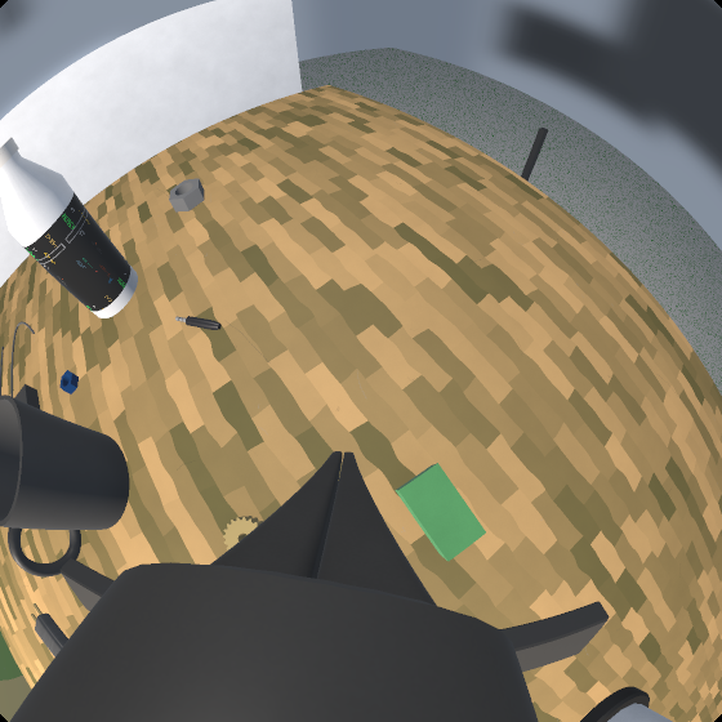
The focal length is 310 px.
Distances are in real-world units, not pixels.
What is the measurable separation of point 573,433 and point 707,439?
21.7 centimetres

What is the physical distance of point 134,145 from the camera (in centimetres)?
41.5

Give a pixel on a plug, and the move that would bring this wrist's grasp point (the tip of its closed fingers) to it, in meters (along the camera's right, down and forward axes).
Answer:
(200, 322), offset (-0.121, -0.071, 0.099)

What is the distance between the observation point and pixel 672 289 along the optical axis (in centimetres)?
135.9

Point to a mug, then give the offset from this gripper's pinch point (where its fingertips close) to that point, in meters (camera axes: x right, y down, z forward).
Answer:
(56, 480), offset (-0.171, 0.030, -0.017)

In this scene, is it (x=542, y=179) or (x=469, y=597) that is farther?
(x=542, y=179)

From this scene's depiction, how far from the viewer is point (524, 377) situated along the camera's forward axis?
0.22 m

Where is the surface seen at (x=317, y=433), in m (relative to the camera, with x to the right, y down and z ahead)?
(-0.028, 0.048, 0.202)

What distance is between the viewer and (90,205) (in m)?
0.34

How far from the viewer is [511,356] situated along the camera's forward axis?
0.22m

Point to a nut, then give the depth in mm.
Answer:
(66, 380), 211 mm

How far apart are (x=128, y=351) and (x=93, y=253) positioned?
0.09 meters

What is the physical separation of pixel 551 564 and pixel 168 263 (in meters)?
0.42

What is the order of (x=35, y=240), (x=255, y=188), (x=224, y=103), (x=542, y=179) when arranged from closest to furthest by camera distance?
(x=35, y=240) → (x=255, y=188) → (x=224, y=103) → (x=542, y=179)

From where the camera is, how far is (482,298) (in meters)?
0.24

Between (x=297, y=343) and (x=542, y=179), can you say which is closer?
(x=297, y=343)

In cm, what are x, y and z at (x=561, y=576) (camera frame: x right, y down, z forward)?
(14.3, 15.4, 15.5)

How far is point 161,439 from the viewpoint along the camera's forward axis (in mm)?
199

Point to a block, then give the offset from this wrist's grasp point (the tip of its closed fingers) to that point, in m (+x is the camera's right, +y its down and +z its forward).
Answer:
(441, 512), offset (0.054, 0.047, 0.032)

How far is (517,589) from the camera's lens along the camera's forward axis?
0.15 meters

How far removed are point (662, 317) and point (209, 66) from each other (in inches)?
33.71

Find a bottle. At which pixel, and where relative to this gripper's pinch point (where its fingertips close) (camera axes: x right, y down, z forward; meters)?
(63, 234), offset (-0.225, -0.140, 0.023)
